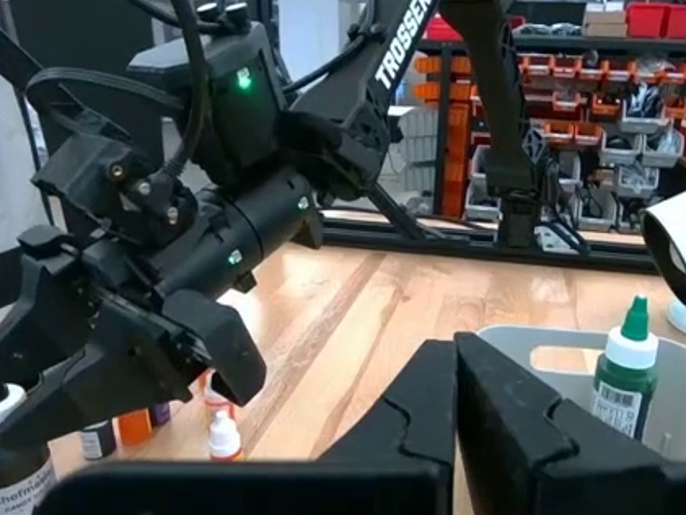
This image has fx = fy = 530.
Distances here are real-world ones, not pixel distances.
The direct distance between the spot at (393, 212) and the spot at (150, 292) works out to 19.3in.
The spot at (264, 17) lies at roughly 27.2in from the camera.
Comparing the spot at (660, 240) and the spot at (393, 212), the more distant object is the spot at (393, 212).
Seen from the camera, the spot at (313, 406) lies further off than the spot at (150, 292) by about 5.5in.
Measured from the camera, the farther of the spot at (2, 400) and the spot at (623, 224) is the spot at (623, 224).
